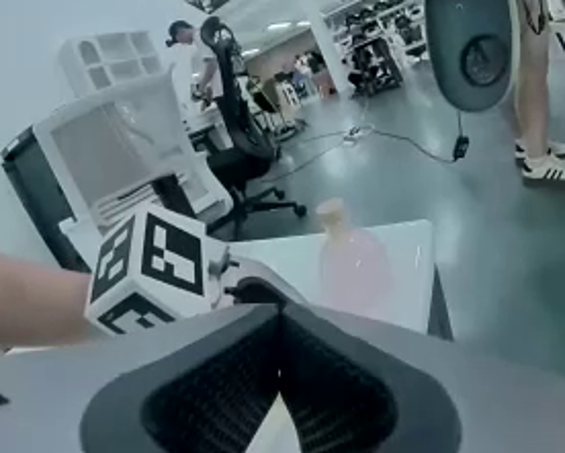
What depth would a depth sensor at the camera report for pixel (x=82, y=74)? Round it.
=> 7 ft
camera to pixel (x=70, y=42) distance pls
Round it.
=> 7 ft
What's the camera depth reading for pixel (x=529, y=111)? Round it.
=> 3 ft
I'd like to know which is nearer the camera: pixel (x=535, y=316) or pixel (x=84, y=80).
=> pixel (x=535, y=316)
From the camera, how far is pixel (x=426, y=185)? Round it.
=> 5 ft
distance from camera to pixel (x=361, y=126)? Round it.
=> 9 ft
